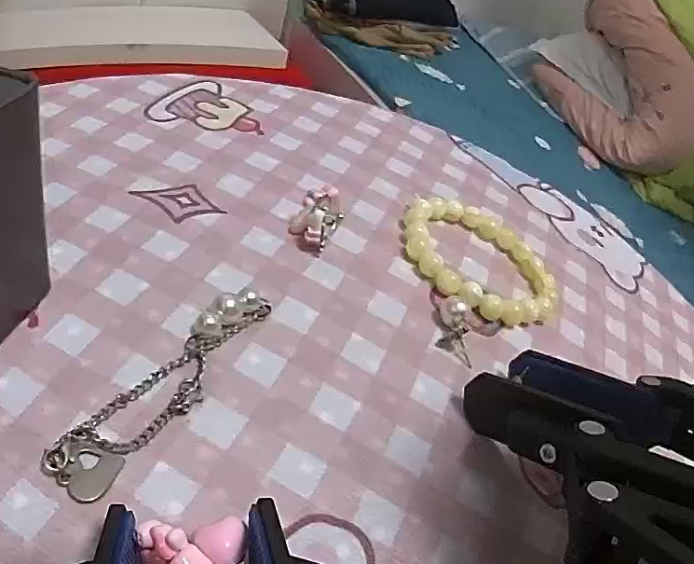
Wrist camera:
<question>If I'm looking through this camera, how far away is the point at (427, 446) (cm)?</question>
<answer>16.1 centimetres</answer>
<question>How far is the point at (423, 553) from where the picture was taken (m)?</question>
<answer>0.136 metres</answer>
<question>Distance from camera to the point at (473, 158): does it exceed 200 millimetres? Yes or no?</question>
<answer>yes</answer>
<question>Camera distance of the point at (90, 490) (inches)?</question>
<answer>4.6 inches</answer>
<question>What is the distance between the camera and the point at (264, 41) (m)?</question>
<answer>1.231 metres</answer>
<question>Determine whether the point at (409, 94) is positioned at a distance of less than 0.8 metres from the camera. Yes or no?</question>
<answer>no</answer>
